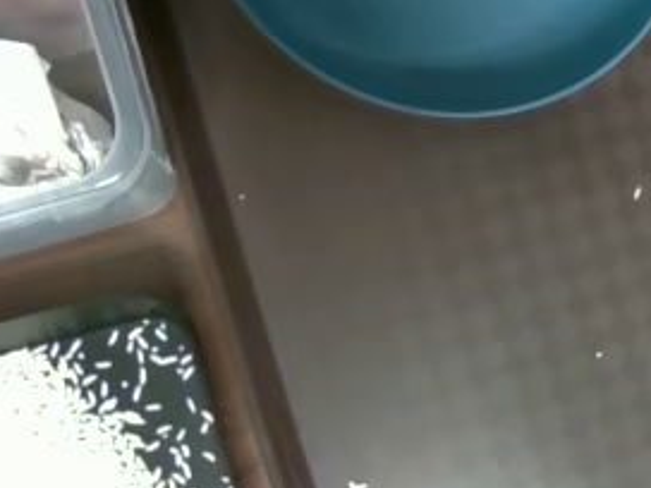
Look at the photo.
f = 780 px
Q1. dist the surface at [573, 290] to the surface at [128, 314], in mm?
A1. 192 millimetres

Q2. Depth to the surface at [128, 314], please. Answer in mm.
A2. 351 millimetres

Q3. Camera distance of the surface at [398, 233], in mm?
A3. 349 millimetres

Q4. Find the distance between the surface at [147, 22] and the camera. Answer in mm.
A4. 366 millimetres

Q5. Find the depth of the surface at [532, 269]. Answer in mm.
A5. 343 millimetres

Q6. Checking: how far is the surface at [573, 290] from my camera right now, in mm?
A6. 340 millimetres

